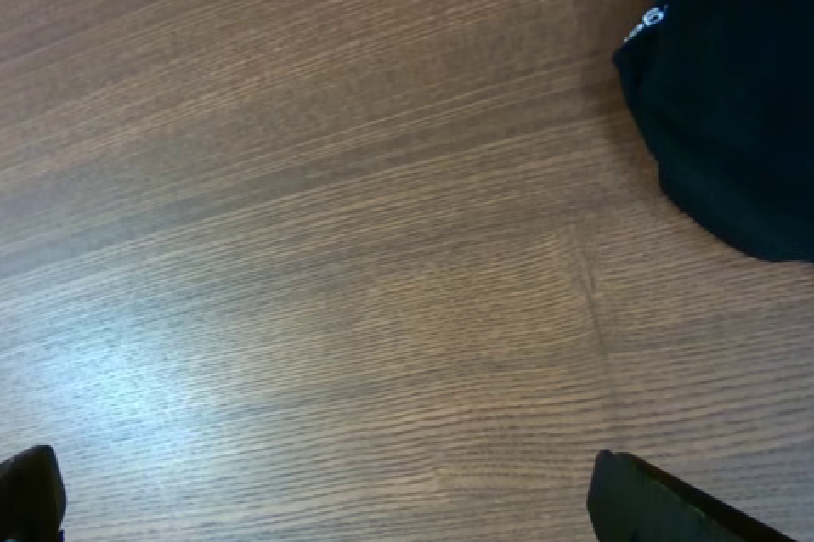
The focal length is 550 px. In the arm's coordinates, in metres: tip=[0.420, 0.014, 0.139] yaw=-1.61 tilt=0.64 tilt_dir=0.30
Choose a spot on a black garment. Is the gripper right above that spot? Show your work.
Black garment: pixel (753, 73)
Going straight down, the gripper lands at: (420, 411)
Error right in the image ≈ 0.126 m
Error up in the image ≈ 0.126 m
Image right, in the arm's axes = (cos(yaw), sin(yaw)) = (cos(-1.61), sin(-1.61)) = (-0.039, -0.999)
Image up, in the arm's axes = (-sin(yaw), cos(yaw)) = (0.999, -0.039)
Move = error right * image right + error up * image up = 0.126 * (-0.039, -0.999) + 0.126 * (0.999, -0.039) = (0.121, -0.131) m
Goal = tip + move = (0.420, 0.014) + (0.121, -0.131) = (0.541, -0.117) m
Distance to move = sqrt(0.121^2 + (-0.131)^2) = 0.178 m
Lined up (within 0.02 m)? 0.178 >= 0.02, so no
